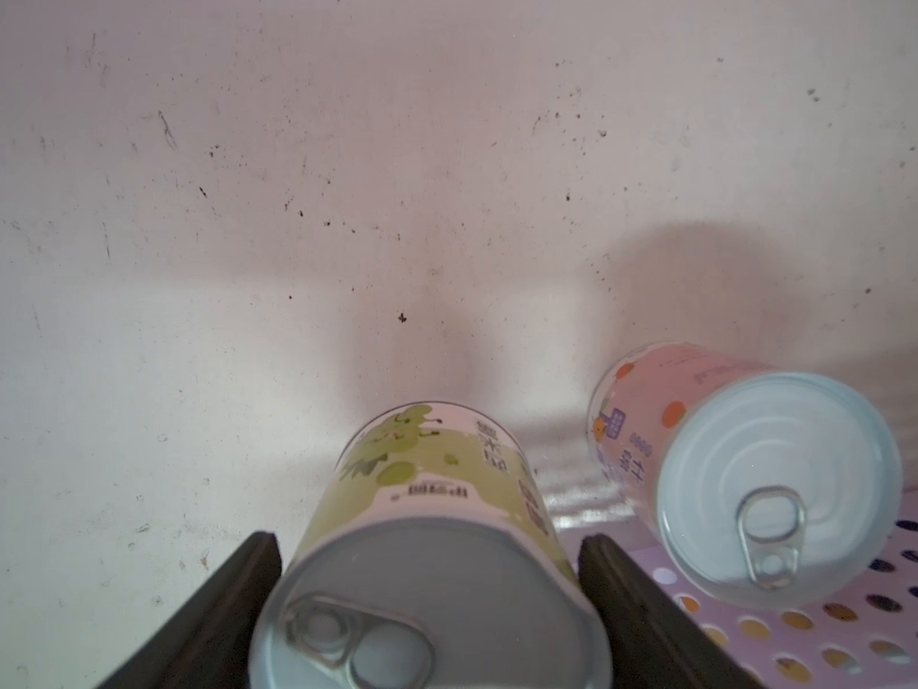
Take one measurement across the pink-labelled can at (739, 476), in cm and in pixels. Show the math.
True size ≈ 7.4 cm
Opposite edges: (711, 597), (765, 367)
Apparent size = √((765 - 711)² + (597 - 367)²) = 236 px
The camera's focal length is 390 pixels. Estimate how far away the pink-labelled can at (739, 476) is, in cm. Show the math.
Distance = focal length × true size / apparent size = 390 × 7.4 / 236 = 12.2 cm
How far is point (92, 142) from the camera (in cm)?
17.6
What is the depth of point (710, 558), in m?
0.128
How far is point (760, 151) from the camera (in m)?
0.166
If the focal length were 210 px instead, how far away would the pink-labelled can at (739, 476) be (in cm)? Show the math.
Distance = focal length × true size / apparent size = 210 × 7.4 / 236 = 6.6 cm
